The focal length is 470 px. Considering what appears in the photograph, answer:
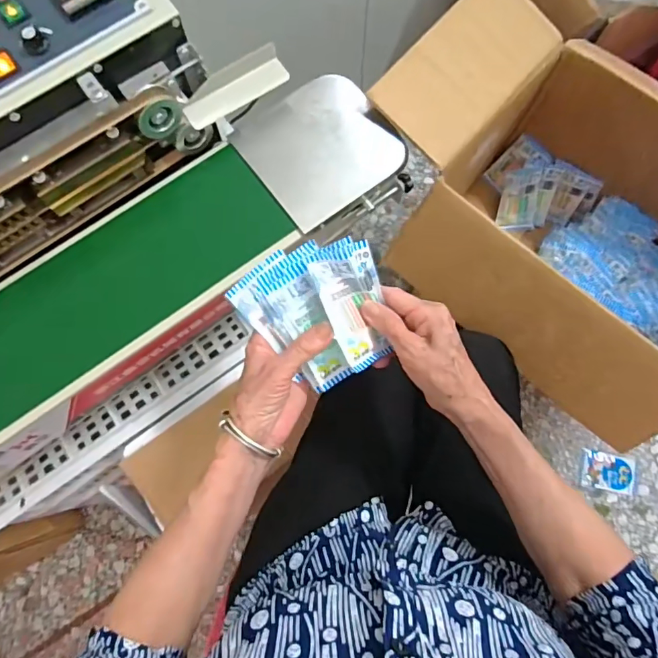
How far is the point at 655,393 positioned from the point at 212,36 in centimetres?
77.8

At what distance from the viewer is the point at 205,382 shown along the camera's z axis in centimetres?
64.0

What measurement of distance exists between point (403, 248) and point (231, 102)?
260 millimetres

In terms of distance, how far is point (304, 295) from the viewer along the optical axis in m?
0.39

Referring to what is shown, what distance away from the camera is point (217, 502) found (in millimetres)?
375

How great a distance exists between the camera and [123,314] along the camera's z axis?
68.3 centimetres

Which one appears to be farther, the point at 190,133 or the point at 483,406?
the point at 190,133

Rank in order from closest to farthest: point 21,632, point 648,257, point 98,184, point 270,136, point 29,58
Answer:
1. point 29,58
2. point 98,184
3. point 270,136
4. point 648,257
5. point 21,632

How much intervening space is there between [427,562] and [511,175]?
0.61 metres

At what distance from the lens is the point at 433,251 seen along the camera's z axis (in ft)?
1.87

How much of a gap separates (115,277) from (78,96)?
0.851 feet

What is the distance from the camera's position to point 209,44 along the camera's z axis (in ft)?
2.38

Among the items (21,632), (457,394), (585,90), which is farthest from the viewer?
(21,632)

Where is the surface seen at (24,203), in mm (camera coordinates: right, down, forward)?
(-304, -125, 467)

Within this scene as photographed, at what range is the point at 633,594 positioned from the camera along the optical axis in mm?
335

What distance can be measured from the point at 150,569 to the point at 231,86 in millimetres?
482

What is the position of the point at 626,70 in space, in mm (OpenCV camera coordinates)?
(384, -334, 605)

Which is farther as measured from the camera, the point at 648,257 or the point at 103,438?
the point at 648,257

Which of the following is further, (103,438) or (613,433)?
(103,438)

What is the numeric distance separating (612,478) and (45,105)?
1.02 metres

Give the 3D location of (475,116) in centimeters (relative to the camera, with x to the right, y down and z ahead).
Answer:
(17.2, -25.0, 55.1)

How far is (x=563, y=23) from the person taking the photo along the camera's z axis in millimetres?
721

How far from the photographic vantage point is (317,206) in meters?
0.54
